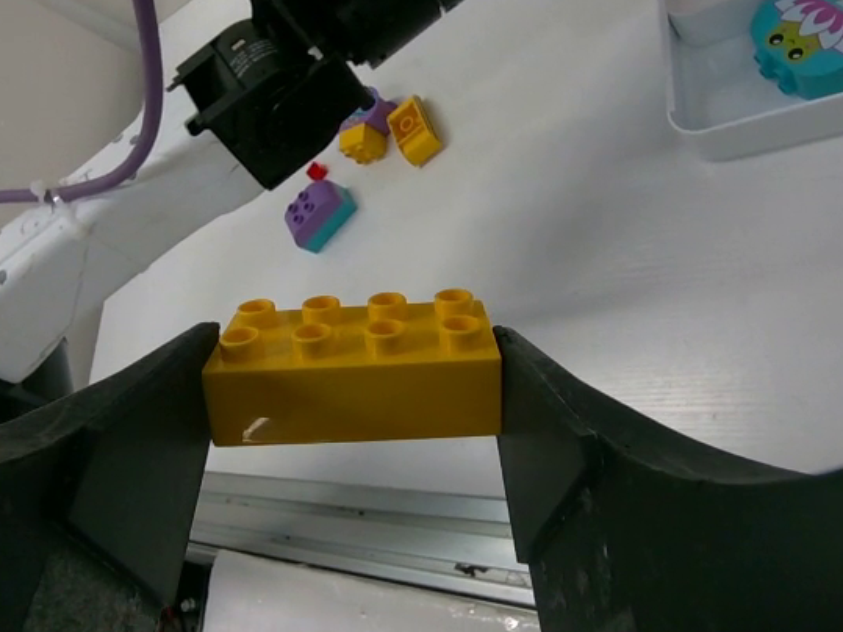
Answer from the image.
1. So the gripper opens to 1 inch. Is the purple lego at (324, 205) narrow enough for it? Answer in JSON.
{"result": false}
2. On screen, relative to the purple lego at (324, 205), is the studded yellow brick at (390, 368) up or down? Answer in JSON.
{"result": "down"}
3. Which way, closer to the camera or farther from it, must the purple lego at (324, 205) be carried to arrive at the studded yellow brick at (390, 368)? Answer in JSON.
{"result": "closer"}
